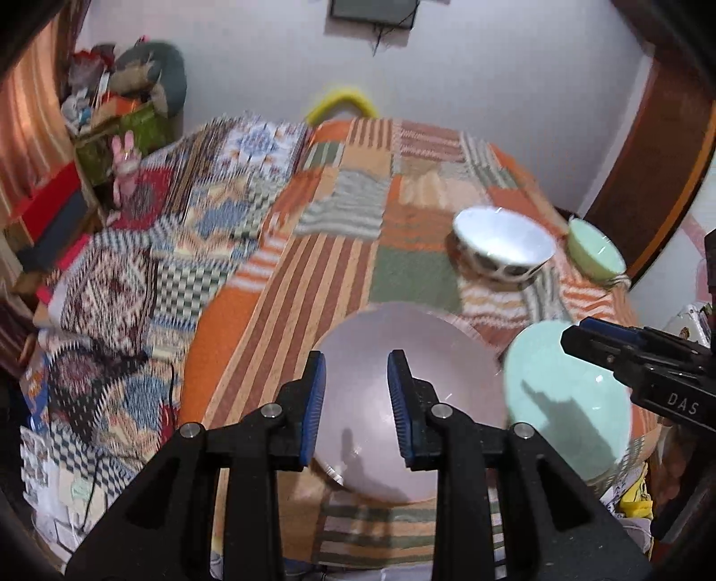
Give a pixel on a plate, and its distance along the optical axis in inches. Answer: (564,402), 8 in
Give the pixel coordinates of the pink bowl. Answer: (464,372)
